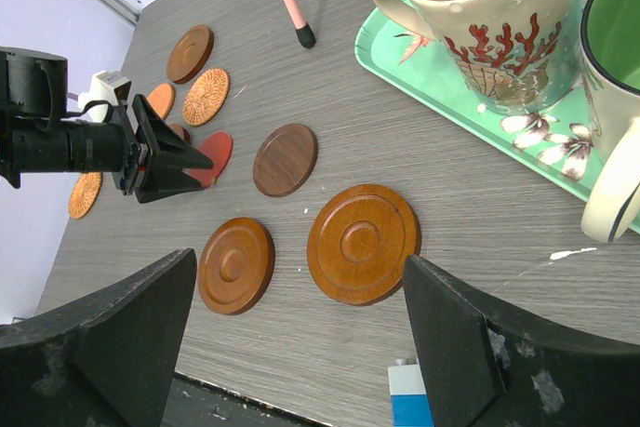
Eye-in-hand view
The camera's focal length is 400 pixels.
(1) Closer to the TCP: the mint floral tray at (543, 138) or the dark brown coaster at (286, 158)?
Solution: Looks like the mint floral tray.
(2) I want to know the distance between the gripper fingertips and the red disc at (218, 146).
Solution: Distance is 43.1cm.
